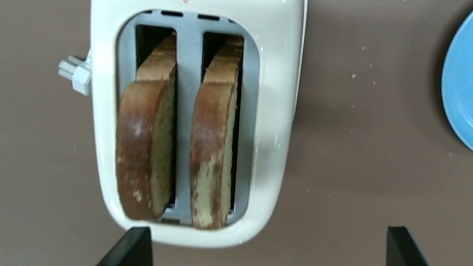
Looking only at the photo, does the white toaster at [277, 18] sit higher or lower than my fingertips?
higher
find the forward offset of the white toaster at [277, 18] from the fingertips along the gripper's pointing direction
74 mm
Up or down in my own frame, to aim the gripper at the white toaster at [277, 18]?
up
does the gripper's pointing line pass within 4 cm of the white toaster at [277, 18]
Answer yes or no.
no
